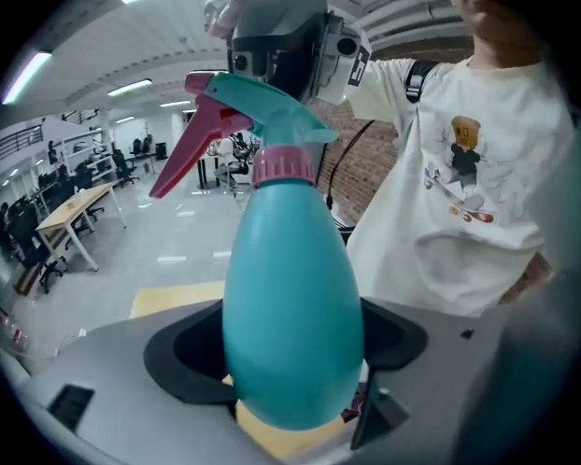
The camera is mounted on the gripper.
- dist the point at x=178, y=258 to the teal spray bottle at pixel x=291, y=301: 196 centimetres
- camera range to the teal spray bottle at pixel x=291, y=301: 6 centimetres
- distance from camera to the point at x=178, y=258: 144 centimetres
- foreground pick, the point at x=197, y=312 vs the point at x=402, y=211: the point at x=197, y=312
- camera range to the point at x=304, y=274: 6 centimetres
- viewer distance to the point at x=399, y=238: 19 centimetres
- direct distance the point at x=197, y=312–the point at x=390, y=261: 25 centimetres
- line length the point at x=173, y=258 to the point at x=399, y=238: 204 centimetres
